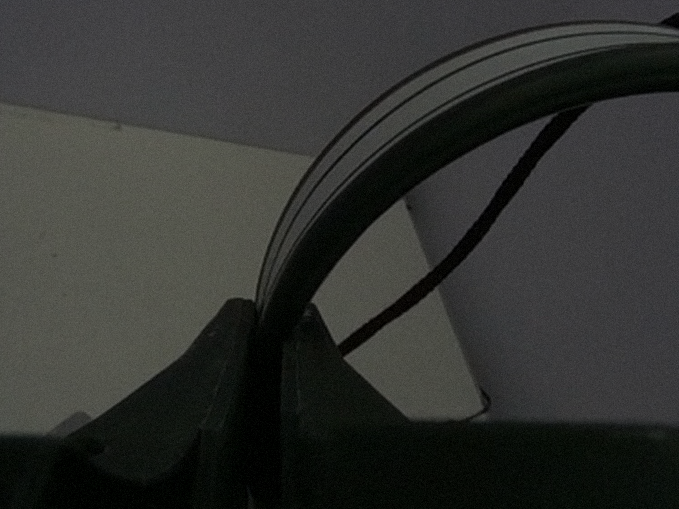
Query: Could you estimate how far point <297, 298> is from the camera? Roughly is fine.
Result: 5 inches
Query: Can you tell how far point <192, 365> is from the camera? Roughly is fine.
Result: 4 inches
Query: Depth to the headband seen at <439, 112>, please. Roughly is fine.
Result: 4 inches
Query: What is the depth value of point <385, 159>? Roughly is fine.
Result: 4 inches
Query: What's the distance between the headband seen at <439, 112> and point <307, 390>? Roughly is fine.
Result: 2 inches
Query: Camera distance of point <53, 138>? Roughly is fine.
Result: 31 inches
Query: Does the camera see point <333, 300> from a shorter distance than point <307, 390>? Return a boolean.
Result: False
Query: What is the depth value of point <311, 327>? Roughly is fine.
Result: 5 inches
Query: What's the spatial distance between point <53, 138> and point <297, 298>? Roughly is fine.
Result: 30 inches
